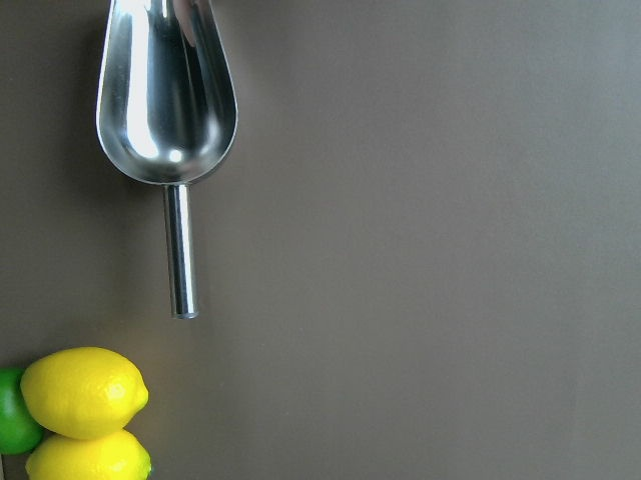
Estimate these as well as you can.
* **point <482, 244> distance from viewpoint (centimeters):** 39
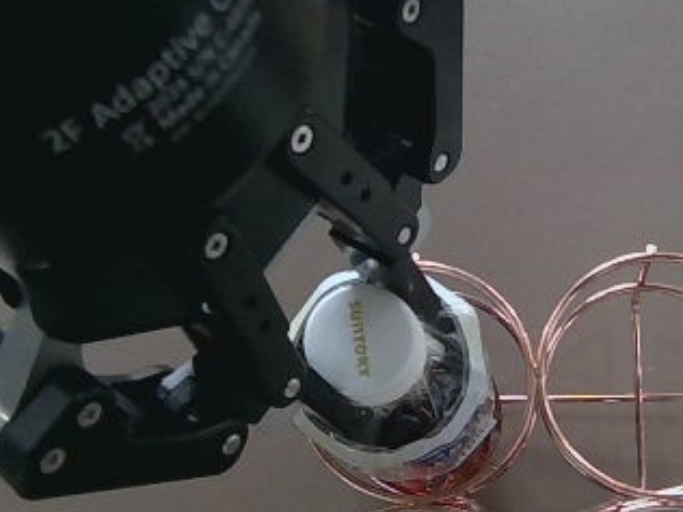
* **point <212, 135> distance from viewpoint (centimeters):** 15
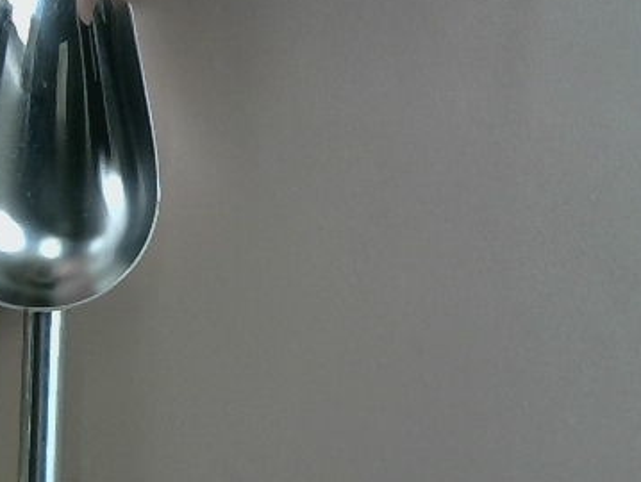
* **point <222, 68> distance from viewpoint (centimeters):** 38
